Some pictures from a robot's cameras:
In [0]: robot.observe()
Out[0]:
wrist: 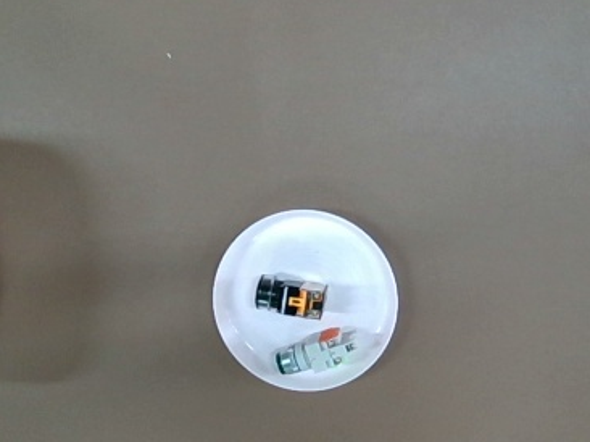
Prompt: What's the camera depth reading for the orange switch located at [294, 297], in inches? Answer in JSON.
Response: {"answer_in": 23.9}

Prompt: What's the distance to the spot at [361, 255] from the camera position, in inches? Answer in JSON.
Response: {"answer_in": 24.3}

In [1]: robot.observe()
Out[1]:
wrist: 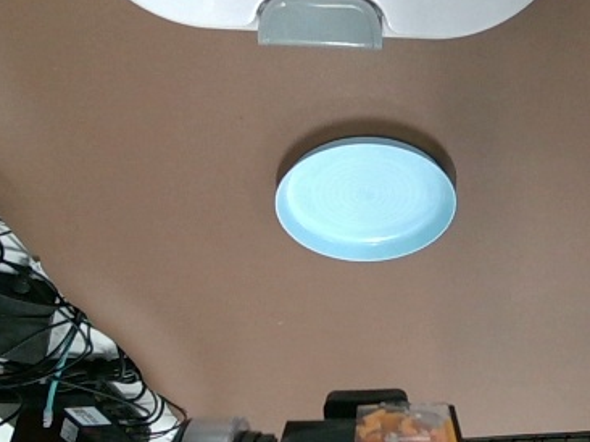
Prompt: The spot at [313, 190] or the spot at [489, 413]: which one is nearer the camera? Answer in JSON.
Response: {"answer": "spot at [313, 190]"}

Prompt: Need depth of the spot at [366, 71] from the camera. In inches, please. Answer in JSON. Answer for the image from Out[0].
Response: {"answer_in": 23.7}

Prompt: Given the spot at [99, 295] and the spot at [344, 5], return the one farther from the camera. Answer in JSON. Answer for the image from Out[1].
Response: {"answer": "spot at [99, 295]"}

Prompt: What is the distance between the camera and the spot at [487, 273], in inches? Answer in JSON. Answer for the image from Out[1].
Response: {"answer_in": 30.2}

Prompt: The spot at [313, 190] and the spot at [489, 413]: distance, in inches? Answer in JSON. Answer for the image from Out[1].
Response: {"answer_in": 27.8}

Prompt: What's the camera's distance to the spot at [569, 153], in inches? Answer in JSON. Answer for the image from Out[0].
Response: {"answer_in": 22.7}

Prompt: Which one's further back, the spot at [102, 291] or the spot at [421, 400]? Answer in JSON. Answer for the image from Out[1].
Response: {"answer": "spot at [421, 400]"}

